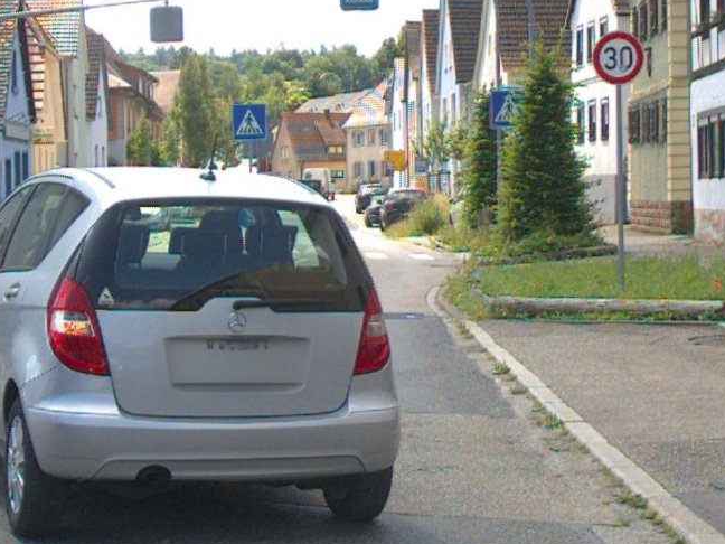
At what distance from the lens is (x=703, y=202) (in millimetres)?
39445

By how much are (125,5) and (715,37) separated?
49.4ft

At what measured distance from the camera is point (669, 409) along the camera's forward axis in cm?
1246

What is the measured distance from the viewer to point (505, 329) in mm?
19179

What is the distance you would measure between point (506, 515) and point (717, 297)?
11.1m

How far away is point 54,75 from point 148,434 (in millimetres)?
57739

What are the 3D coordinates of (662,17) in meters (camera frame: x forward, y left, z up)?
(45.83, -7.60, 6.15)

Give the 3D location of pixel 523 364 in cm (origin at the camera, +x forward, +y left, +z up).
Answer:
(1567, -138, -76)

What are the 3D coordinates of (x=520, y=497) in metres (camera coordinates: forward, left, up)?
(9.24, -0.80, -1.08)

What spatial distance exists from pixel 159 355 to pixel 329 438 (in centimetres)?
81

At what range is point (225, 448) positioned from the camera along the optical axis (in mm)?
7664

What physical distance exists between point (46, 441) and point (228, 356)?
0.84 metres

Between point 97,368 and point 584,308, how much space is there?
13.3 metres

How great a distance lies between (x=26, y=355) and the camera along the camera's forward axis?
25.4 ft

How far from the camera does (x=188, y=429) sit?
24.9 feet

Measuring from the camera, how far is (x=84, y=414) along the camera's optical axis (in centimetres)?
758

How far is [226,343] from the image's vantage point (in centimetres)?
777

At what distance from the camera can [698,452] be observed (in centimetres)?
1045
